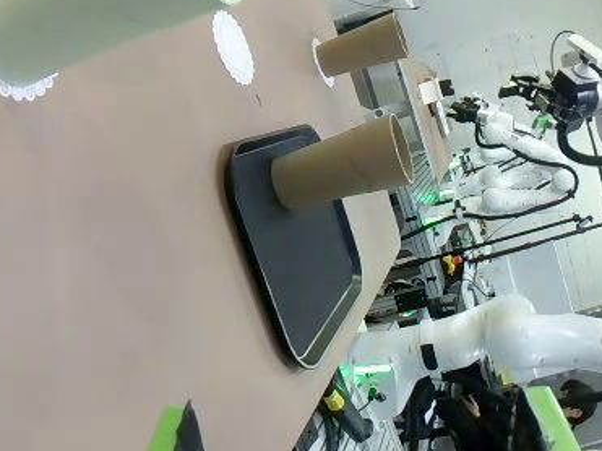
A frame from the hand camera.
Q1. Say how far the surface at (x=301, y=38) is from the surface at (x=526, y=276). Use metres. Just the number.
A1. 2.012

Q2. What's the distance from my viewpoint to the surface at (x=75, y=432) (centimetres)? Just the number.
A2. 32.0

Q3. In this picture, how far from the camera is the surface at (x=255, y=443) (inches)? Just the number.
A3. 20.3

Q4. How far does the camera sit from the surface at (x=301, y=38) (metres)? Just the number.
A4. 1.058

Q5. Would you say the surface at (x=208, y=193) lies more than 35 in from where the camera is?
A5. No.

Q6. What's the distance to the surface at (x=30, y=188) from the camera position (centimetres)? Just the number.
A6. 33.8

